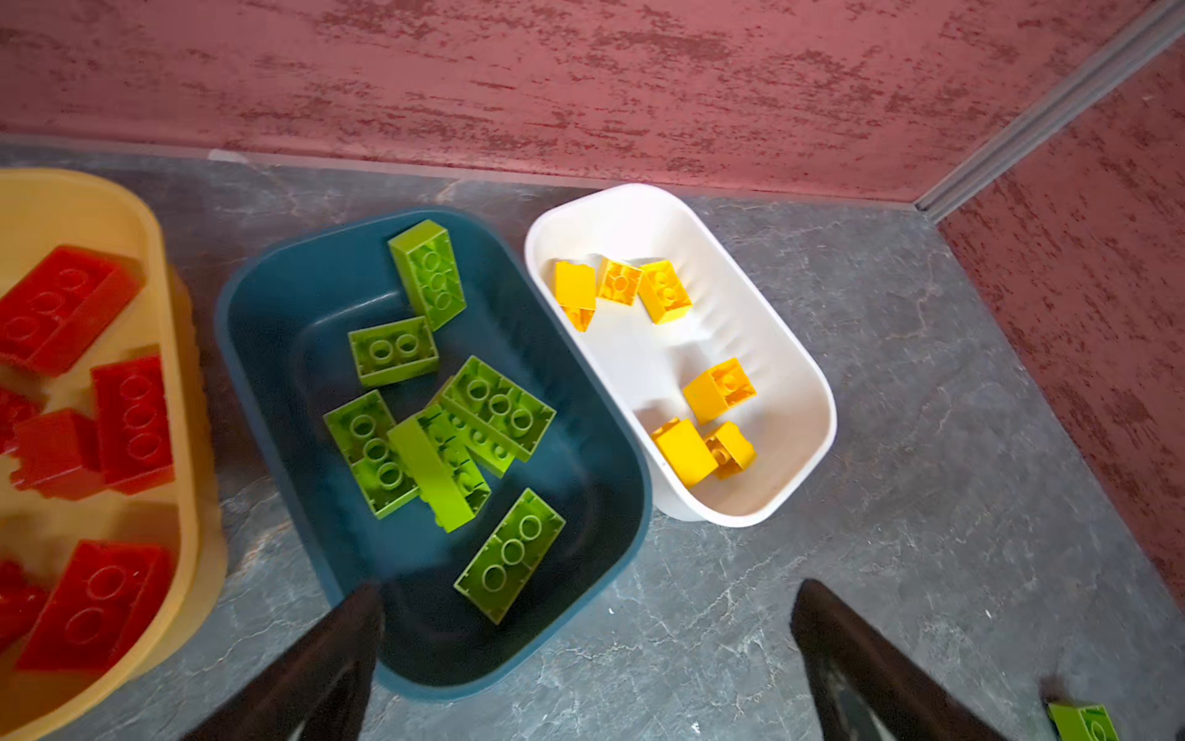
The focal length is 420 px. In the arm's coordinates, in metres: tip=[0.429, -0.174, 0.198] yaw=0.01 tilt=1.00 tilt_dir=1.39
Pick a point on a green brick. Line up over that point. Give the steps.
Green brick: at (503, 564)
Spot straight below the gripper: (501, 612)
Offset right in the picture ~ -0.001 m
Offset up in the picture ~ 0.023 m
Picture right, in the arm's axes = (cos(yaw), sin(yaw)) = (cos(0.01), sin(0.01)) = (1.000, 0.010)
Picture up, in the arm's axes = (-sin(yaw), cos(yaw)) = (-0.010, 1.000)
Move = offset right * picture right + offset up * picture up = -0.001 * (1.000, 0.010) + 0.023 * (-0.010, 1.000) = (-0.001, 0.023) m
Goal = tip + move = (0.429, -0.174) + (-0.001, 0.023) = (0.428, -0.151) m
Distance to move = sqrt((-0.001)**2 + 0.023**2) = 0.023 m
Lined up to begin with (within 0.02 m)? 0.023 >= 0.02, so no
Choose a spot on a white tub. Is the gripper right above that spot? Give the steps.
White tub: at (631, 225)
Spot straight below the gripper: (501, 612)
Offset right in the picture ~ 0.086 m
Offset up in the picture ~ 0.281 m
Picture right, in the arm's axes = (cos(yaw), sin(yaw)) = (cos(0.01), sin(0.01)) = (1.000, 0.010)
Picture up, in the arm's axes = (-sin(yaw), cos(yaw)) = (-0.010, 1.000)
Move = offset right * picture right + offset up * picture up = 0.086 * (1.000, 0.010) + 0.281 * (-0.010, 1.000) = (0.083, 0.282) m
Goal = tip + move = (0.429, -0.174) + (0.083, 0.282) = (0.512, 0.108) m
Distance to move = sqrt(0.083**2 + 0.282**2) = 0.294 m
Lined up (within 0.02 m)? 0.294 >= 0.02, so no
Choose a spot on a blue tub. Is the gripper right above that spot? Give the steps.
Blue tub: at (323, 286)
Spot straight below the gripper: (501, 612)
Offset right in the picture ~ -0.131 m
Offset up in the picture ~ 0.171 m
Picture right, in the arm's axes = (cos(yaw), sin(yaw)) = (cos(0.01), sin(0.01)) = (1.000, 0.010)
Picture up, in the arm's axes = (-sin(yaw), cos(yaw)) = (-0.010, 1.000)
Move = offset right * picture right + offset up * picture up = -0.131 * (1.000, 0.010) + 0.171 * (-0.010, 1.000) = (-0.133, 0.170) m
Goal = tip + move = (0.429, -0.174) + (-0.133, 0.170) = (0.296, -0.004) m
Distance to move = sqrt((-0.133)**2 + 0.170**2) = 0.216 m
Lined up (within 0.02 m)? 0.216 >= 0.02, so no
